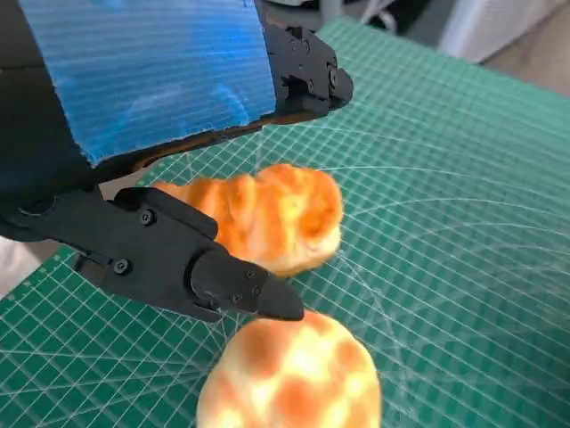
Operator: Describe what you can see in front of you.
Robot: Two golden-brown, bread-like items, one round and one longer and bumpy, rest on a green mat marked with white lines. My black gripper fingers reach in from the left, with a patch of blue tape on the gripper. The background beyond the mat is blurry.
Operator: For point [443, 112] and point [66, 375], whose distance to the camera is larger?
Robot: point [443, 112]
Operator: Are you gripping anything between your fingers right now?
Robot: No, nothing appears to be clamped between my fingers, though they are close to the bread-like items.
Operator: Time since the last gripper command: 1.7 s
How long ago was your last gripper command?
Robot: 1.7 s ago
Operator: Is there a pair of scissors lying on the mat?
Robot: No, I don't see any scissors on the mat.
